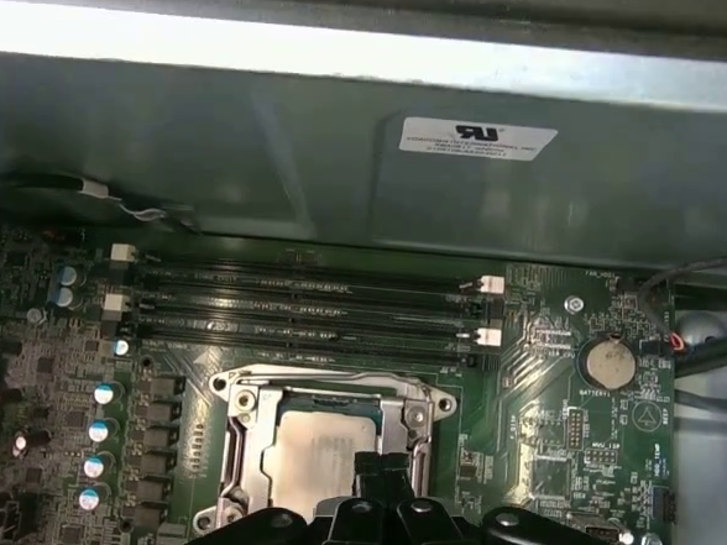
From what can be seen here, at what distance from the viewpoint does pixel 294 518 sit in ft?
0.362

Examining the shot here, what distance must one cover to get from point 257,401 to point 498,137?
0.142 meters

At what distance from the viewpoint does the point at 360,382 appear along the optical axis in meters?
0.202

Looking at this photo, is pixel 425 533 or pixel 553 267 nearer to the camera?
pixel 425 533

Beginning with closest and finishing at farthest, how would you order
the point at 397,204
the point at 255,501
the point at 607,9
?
the point at 607,9 → the point at 397,204 → the point at 255,501

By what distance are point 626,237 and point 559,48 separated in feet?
0.408

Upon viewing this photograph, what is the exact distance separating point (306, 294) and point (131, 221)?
79mm

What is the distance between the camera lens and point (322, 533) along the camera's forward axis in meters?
0.111

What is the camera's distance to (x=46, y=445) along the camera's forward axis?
0.640 feet

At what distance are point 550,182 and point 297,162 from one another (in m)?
0.064

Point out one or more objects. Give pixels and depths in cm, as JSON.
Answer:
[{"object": "coin battery", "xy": [607, 361], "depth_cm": 20.1}]

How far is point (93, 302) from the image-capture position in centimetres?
20.5

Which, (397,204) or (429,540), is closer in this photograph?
(429,540)

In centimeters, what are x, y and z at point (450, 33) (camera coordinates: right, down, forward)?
(1.1, -3.1, 6.4)

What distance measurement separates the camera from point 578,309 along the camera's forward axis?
20.8 centimetres

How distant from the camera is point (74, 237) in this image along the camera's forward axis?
0.208 meters

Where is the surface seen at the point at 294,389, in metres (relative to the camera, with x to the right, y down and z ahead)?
(-0.028, 0.048, 0.196)

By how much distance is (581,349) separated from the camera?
20.7 centimetres
